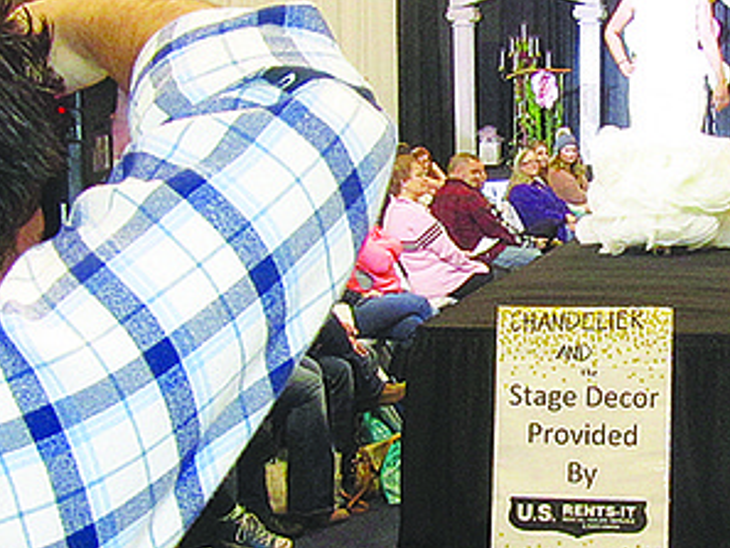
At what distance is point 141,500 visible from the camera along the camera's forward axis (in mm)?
726

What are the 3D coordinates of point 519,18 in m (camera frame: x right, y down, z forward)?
(1.42, -2.34, 13.93)

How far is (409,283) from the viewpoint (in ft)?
20.3

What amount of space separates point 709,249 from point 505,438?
209cm

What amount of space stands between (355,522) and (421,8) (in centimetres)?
952

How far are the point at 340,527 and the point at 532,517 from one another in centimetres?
86

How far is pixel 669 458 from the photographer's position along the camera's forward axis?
4.09 m

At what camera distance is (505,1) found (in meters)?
14.0

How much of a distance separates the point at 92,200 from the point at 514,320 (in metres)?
3.47

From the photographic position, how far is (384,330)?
5686 mm

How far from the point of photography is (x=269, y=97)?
0.78m

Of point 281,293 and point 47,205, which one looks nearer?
point 281,293

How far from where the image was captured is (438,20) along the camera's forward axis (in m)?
13.9

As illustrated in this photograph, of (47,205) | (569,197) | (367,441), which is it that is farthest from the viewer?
(569,197)

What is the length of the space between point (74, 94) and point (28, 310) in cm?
29

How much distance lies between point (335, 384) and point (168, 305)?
4195 millimetres

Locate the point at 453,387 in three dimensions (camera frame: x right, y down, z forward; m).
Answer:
(0.25, 0.32, 4.30)

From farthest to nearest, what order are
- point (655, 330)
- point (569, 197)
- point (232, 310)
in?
1. point (569, 197)
2. point (655, 330)
3. point (232, 310)

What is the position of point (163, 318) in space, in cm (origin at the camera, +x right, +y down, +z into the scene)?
(-9, 2, 72)

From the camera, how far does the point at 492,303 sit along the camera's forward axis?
14.6 feet

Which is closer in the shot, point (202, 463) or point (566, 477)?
point (202, 463)

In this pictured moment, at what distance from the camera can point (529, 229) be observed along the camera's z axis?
8.44 metres
